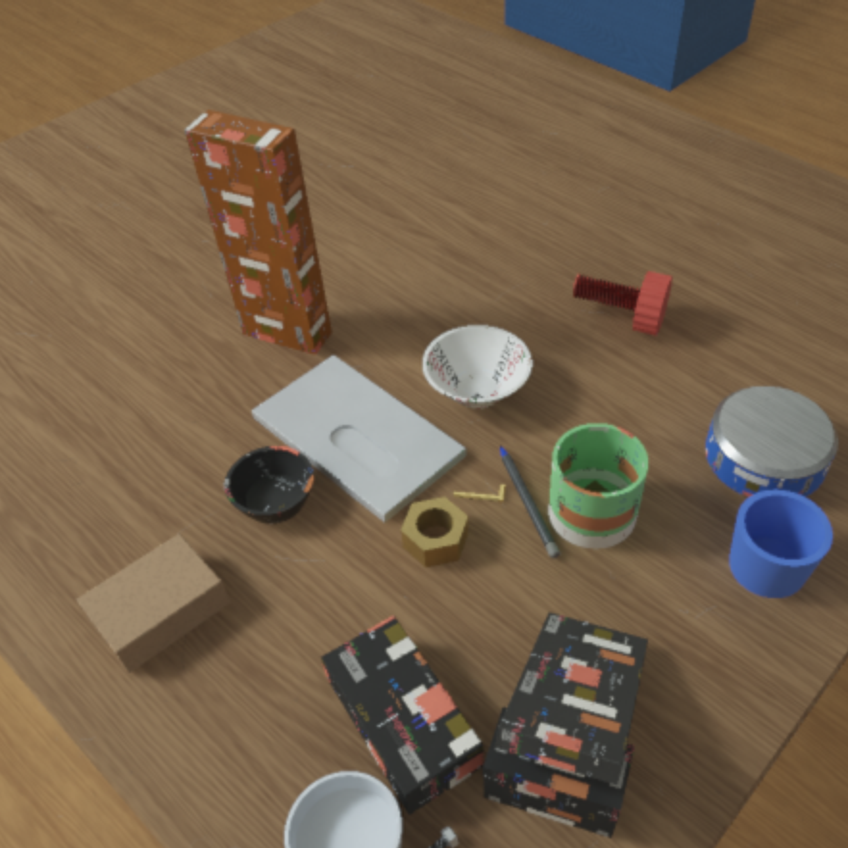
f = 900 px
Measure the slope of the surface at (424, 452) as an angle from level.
0°

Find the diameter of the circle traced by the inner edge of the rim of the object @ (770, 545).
48 millimeters

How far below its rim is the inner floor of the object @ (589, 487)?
54 millimeters

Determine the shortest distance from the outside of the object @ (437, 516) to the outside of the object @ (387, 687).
54 millimeters

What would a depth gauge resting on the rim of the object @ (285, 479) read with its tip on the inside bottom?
19 millimeters

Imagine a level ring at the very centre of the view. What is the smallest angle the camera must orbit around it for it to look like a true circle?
42°

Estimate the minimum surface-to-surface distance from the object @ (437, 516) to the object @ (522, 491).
43 millimeters

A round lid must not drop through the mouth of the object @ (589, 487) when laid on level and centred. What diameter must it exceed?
55 millimeters

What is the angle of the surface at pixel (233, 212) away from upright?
0°

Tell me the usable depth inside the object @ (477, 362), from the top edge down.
29 millimeters

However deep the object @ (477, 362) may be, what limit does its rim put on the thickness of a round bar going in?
75 millimeters

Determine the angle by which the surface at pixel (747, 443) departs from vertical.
90°

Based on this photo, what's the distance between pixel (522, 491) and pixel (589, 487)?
47 millimeters

